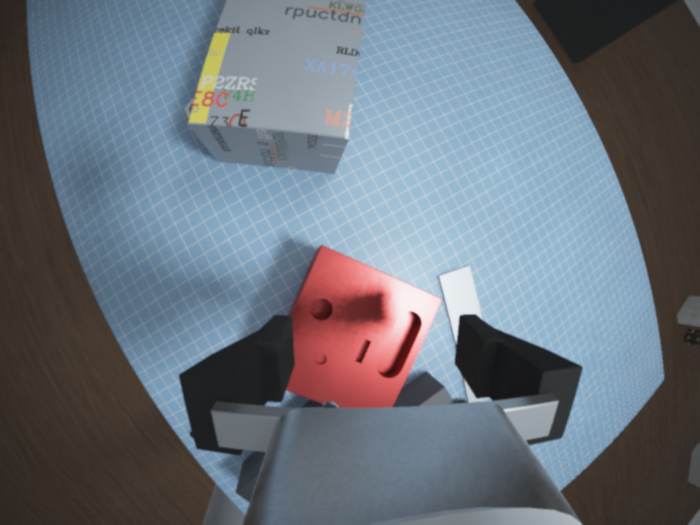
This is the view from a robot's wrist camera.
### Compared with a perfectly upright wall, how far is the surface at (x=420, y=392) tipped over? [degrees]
0

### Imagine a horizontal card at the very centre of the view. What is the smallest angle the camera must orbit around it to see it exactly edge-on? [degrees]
82

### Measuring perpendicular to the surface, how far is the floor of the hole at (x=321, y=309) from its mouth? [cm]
1.4

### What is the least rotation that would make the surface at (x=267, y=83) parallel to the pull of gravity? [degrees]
90

